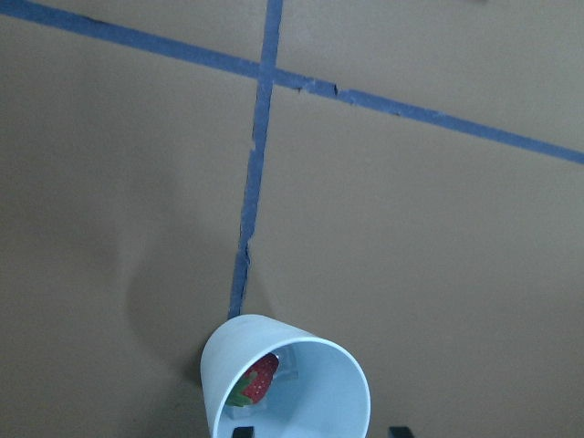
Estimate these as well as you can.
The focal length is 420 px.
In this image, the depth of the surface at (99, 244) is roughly 22.9cm.
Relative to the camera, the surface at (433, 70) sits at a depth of 30.6cm.
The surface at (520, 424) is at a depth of 36.1cm.
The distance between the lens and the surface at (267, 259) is 26.6cm.
